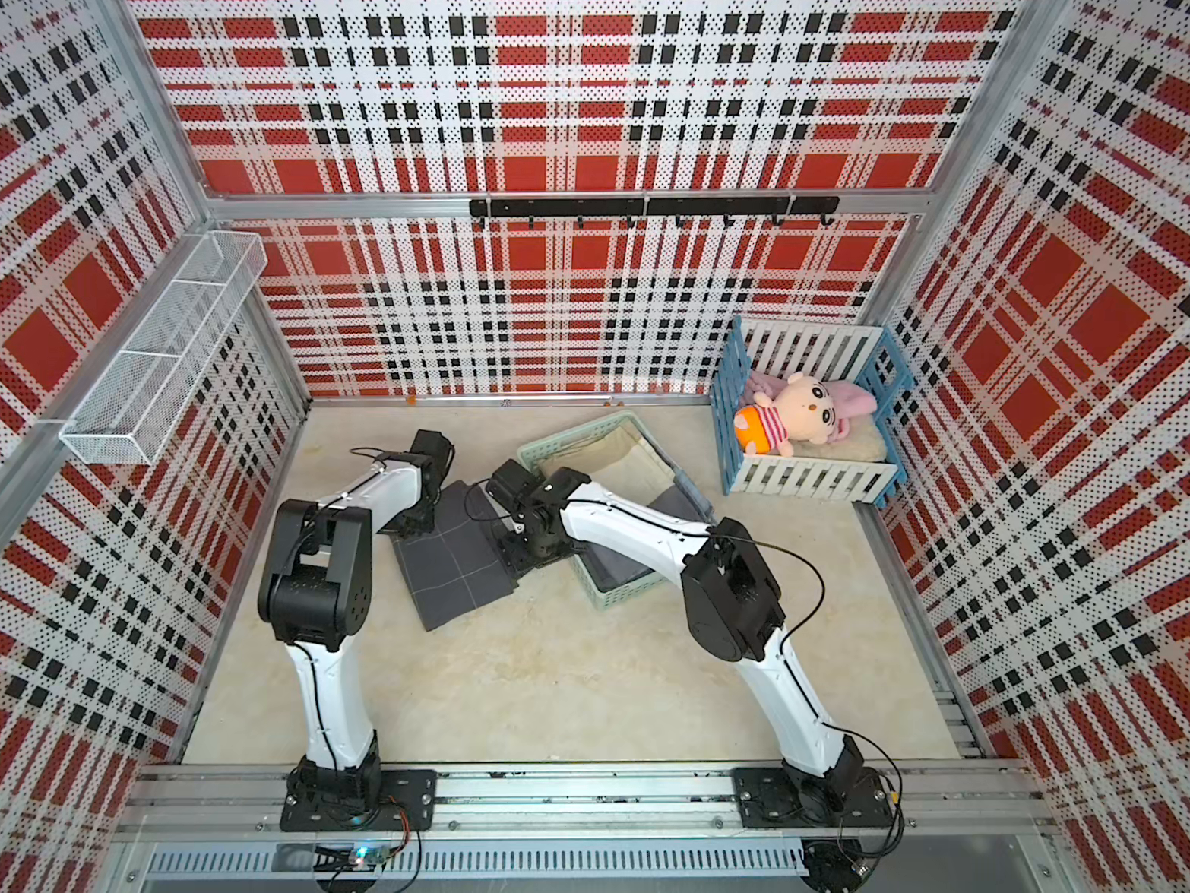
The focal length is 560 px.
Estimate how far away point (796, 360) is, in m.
1.15
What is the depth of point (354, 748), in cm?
63.6
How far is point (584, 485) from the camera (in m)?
0.69
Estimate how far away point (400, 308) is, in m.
1.11
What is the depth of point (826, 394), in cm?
98.8
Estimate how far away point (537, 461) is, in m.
1.05
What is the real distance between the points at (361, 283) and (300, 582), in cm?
69.1
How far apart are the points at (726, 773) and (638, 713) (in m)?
0.14
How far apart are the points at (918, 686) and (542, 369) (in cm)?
89.0
